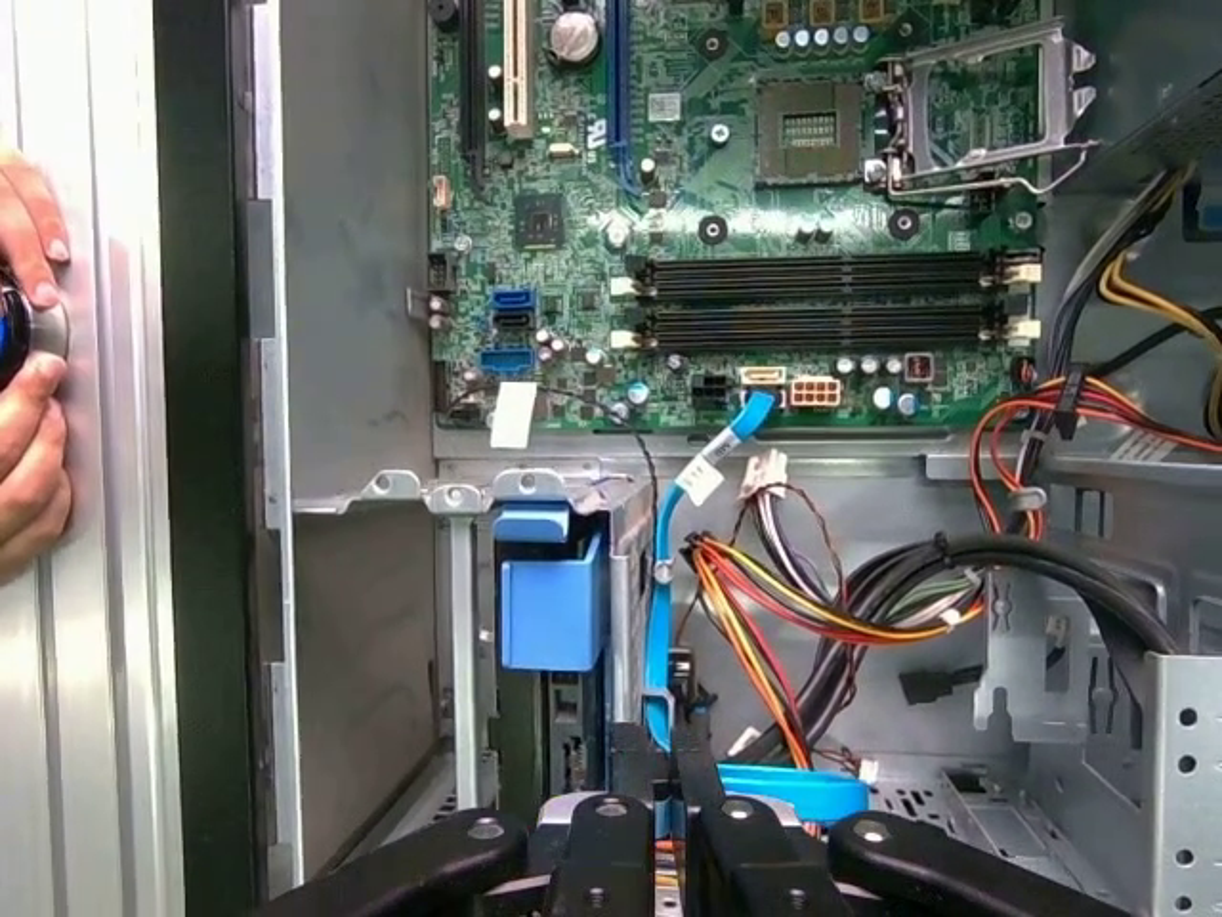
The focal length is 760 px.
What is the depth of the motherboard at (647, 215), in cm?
30.9
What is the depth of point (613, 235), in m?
0.313
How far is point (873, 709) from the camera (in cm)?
32.7
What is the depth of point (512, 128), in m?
0.308
